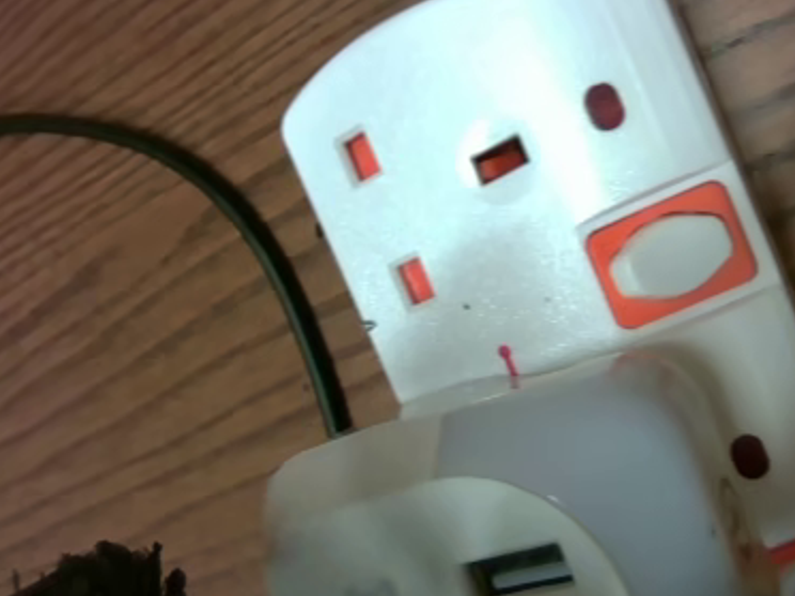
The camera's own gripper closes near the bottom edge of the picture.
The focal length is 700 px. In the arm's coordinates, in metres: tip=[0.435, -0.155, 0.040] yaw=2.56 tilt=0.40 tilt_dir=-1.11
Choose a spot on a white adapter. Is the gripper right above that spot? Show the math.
White adapter: at (503, 137)
Spot straight below the gripper: (498, 584)
Error right in the picture ≈ -0.008 m
Error up in the picture ≈ 0.059 m
Picture right, in the arm's axes = (cos(yaw), sin(yaw)) = (cos(2.56), sin(2.56)) = (-0.836, 0.549)
Picture up, in the arm's axes = (-sin(yaw), cos(yaw)) = (-0.549, -0.836)
Move = error right · picture right + error up · picture up = -0.008 · (-0.836, 0.549) + 0.059 · (-0.549, -0.836) = (-0.026, -0.054) m
New position = tip + move = (0.435, -0.155) + (-0.026, -0.054) = (0.409, -0.209) m
Distance to move = √((-0.026)² + (-0.054)²) = 0.060 m
Lined up (within 0.02 m)? 0.060 ≥ 0.02, so no
